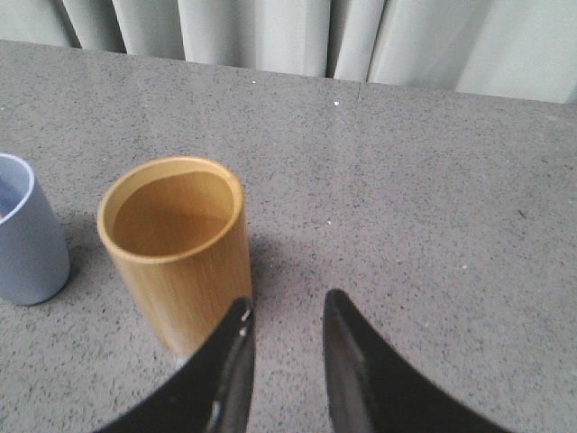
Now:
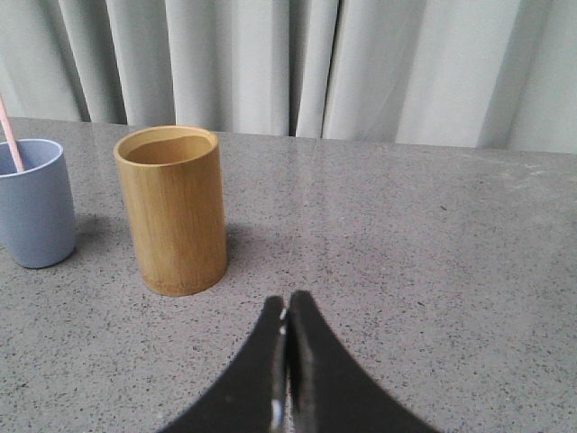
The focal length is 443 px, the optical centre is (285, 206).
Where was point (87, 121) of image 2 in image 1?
[77, 47]
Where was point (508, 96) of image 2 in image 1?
out of view
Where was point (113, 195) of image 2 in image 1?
[113, 179]
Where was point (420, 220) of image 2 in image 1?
[492, 234]
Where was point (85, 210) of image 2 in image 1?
[80, 206]
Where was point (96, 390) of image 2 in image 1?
out of view
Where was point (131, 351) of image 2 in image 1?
out of view
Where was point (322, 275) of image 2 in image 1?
hidden
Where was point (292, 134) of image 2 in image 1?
[330, 74]
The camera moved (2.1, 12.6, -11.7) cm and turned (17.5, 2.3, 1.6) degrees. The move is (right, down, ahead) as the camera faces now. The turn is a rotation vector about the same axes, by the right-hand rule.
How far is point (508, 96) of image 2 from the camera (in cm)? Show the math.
In image 1: out of view, so can't triangulate
Estimated depth ≈ 65.1 cm
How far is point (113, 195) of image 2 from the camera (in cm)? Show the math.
In image 1: (113, 179)
Lens distortion: small
Corrected for the turn = (113, 179) rotated by (-17.5, -2.3, -1.6) degrees = (88, 323)
Shift in y = 323 - 195 = 128 px
Pixels from centre = 323 - 206 = 117 px
Depth = (focal length * move down - pixels from centre * move ahead) / shift = (443 * 12.6 - 117 * (-11.7)) / 128 = (5581.8 - (-1368.9)) / 128 = 6950.7 / 128 = 54.3 cm
